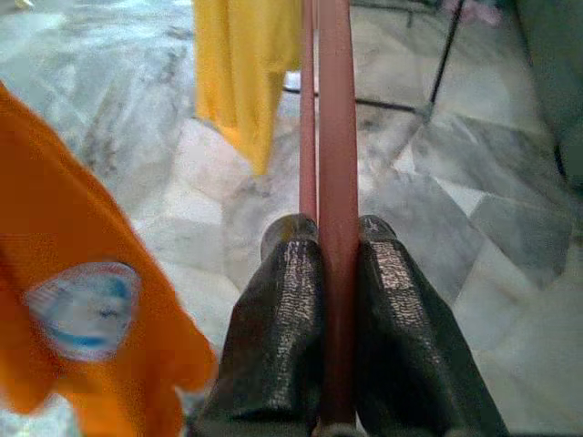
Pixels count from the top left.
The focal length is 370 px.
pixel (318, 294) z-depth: 2.5 in
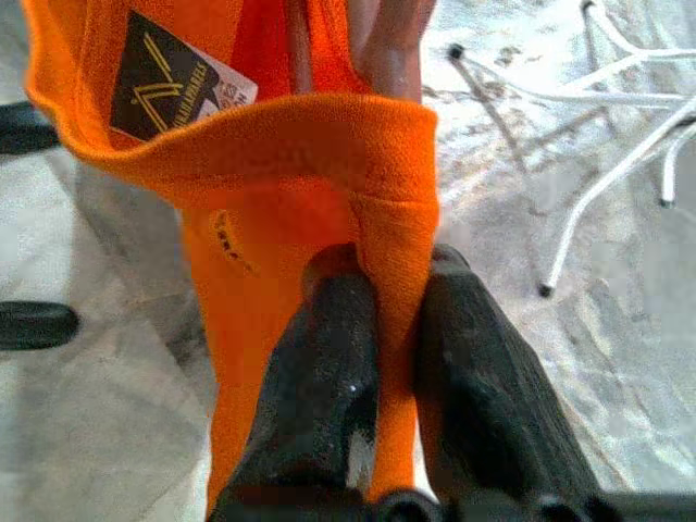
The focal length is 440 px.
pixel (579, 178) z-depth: 42.0 in
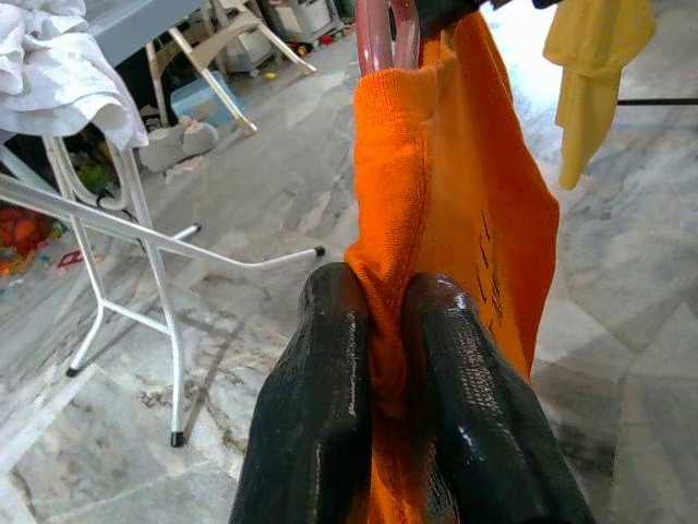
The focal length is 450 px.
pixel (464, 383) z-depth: 2.5 in
